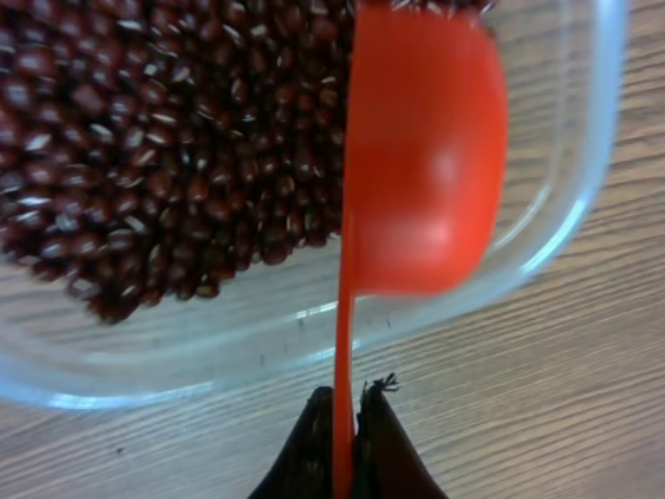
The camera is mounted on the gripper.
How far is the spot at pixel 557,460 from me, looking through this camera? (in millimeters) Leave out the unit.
284
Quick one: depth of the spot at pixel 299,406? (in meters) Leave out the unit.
0.220
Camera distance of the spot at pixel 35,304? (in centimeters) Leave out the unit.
17.2
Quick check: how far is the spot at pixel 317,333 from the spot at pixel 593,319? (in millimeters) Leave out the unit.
150
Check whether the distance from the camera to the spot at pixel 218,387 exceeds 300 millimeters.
No
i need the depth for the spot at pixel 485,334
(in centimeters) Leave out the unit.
22.3
